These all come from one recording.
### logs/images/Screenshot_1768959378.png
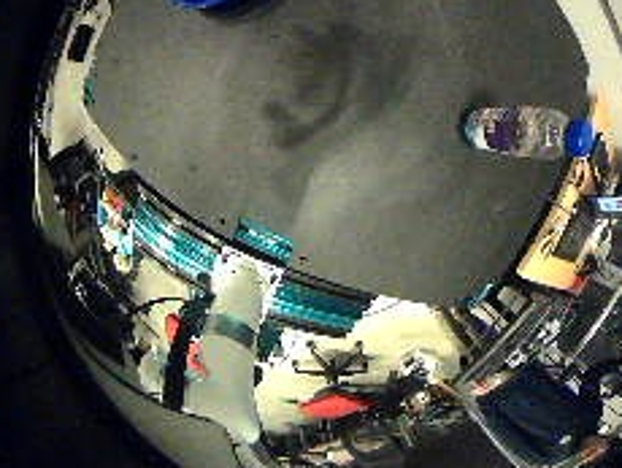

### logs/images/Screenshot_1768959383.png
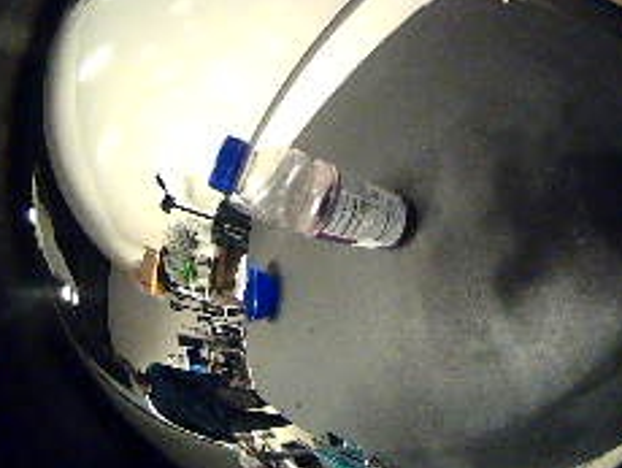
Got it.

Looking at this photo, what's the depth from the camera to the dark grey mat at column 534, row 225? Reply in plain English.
0.102 m or so.

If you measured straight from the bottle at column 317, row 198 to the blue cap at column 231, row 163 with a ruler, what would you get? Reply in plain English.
Just about 0.064 m.

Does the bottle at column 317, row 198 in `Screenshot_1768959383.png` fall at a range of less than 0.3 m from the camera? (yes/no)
yes

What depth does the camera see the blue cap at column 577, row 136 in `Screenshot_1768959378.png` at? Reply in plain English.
0.062 m or so.

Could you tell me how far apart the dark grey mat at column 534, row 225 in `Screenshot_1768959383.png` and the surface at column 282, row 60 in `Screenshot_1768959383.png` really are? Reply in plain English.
0.758 m or so.

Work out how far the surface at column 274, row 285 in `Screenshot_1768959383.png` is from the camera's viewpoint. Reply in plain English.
It's about 0.576 m away.

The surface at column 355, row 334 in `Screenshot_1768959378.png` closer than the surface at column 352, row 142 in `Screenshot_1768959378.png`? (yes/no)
no

